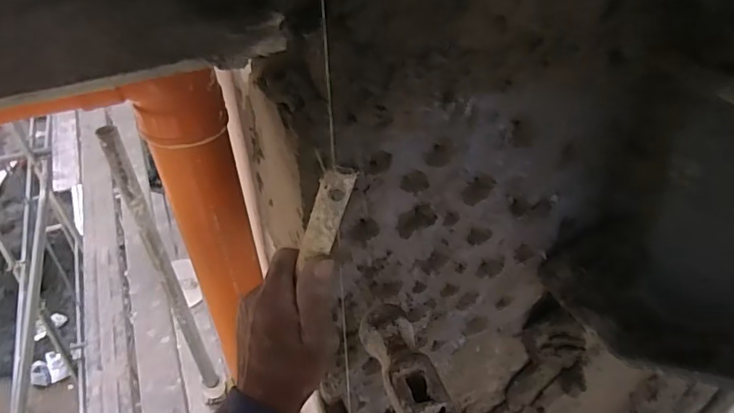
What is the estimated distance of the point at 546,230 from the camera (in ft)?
1.863

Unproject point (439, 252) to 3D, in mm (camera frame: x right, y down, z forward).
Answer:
(75, 47, 521)

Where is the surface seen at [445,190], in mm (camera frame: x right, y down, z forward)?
(73, -15, 471)

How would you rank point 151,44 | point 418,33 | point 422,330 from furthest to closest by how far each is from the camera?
point 422,330
point 418,33
point 151,44

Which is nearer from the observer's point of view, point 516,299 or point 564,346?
point 516,299

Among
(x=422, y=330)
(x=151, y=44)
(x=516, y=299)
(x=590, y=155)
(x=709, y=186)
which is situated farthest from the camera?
(x=516, y=299)

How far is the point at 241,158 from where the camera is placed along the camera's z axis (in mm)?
764

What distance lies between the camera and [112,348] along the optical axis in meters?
1.891

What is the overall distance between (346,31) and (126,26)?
15.0cm

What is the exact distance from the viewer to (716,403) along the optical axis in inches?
33.98

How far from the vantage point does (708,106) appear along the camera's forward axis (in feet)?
1.512

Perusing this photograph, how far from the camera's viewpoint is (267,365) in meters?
0.352

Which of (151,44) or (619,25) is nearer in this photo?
(151,44)

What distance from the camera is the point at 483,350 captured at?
722 millimetres

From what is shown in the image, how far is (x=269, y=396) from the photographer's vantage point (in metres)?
0.354

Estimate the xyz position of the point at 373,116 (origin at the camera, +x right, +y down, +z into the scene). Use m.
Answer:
(0.005, -0.070, 0.396)

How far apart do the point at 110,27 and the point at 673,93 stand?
0.490 metres

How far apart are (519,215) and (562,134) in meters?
0.097

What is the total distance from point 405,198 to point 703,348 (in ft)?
1.070

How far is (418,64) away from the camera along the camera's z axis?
0.379m

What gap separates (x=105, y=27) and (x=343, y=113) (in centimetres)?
17.1

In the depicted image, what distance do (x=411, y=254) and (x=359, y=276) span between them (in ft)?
0.186

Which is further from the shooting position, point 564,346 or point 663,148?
point 564,346
